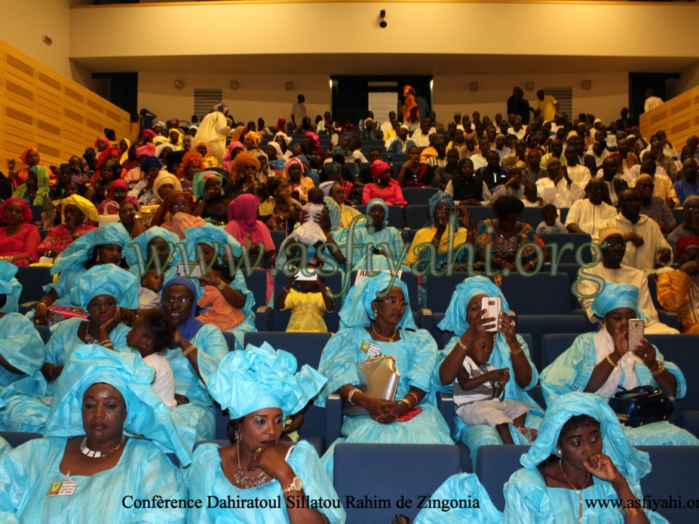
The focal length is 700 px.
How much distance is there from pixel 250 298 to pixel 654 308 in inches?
105

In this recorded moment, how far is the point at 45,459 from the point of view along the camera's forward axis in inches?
88.8

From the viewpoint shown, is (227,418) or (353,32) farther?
(353,32)

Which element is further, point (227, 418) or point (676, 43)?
point (676, 43)

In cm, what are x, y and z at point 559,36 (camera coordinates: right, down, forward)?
(414, -445, 1397)

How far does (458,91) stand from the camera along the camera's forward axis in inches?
624

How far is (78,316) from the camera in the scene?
12.1 feet

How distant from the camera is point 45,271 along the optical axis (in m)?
5.04

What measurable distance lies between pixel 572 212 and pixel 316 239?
2773 mm

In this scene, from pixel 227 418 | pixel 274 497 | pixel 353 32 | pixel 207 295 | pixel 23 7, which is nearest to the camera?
pixel 274 497

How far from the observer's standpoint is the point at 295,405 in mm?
2189

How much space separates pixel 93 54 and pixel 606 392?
532 inches

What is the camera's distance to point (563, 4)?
1399 centimetres

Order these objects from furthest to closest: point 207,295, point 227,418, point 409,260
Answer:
1. point 409,260
2. point 207,295
3. point 227,418

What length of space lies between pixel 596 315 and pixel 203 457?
7.42 ft

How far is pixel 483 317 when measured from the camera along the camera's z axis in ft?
10.2

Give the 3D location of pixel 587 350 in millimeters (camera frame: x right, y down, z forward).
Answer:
(1075, 403, 3207)

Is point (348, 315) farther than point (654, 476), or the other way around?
point (348, 315)

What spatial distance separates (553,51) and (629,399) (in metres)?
12.2

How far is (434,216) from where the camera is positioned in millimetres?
5621

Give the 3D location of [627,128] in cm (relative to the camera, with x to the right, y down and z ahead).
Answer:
(502, -241, 1280)

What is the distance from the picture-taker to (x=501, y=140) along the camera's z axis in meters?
10.3

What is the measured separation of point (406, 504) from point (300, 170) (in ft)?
19.1
